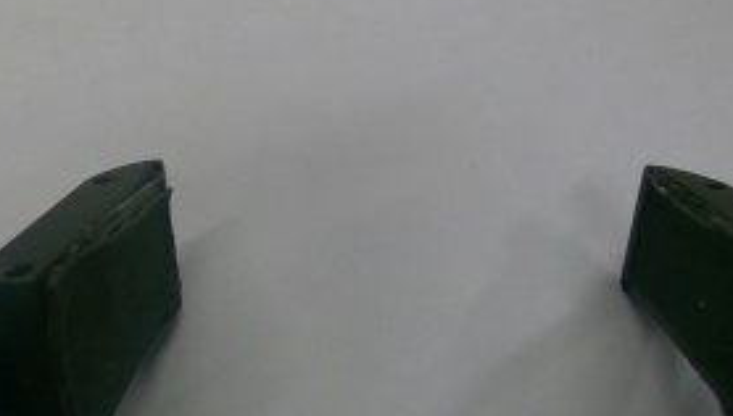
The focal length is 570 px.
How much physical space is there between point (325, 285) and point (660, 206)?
5.6 cm

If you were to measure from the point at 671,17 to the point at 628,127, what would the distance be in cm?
4.5

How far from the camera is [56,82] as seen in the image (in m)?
0.129

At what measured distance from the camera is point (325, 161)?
0.119 metres

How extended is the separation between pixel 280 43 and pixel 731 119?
0.106m

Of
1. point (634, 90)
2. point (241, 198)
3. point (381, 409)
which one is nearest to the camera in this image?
point (381, 409)

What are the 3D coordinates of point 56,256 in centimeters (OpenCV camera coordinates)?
(-3.3, 0.5, 6.1)

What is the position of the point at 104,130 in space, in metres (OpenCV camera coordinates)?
(-0.056, -0.017, 0.122)

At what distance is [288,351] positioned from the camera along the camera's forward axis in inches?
3.79

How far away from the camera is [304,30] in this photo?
0.464 ft

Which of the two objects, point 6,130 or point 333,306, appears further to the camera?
point 6,130

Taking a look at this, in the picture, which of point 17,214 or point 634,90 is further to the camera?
point 634,90

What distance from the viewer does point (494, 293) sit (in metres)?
0.103

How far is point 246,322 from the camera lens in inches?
3.89

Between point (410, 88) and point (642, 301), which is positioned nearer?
point (642, 301)

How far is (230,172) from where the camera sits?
0.117m

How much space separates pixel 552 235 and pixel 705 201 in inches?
1.32

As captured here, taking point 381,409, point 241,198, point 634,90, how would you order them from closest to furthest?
point 381,409 → point 241,198 → point 634,90

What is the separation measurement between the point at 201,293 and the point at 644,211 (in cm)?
7.5

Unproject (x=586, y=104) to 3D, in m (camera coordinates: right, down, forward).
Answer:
(0.050, -0.024, 0.130)

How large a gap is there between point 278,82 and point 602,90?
0.246ft

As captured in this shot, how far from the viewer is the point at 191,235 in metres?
0.108

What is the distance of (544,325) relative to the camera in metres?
0.100
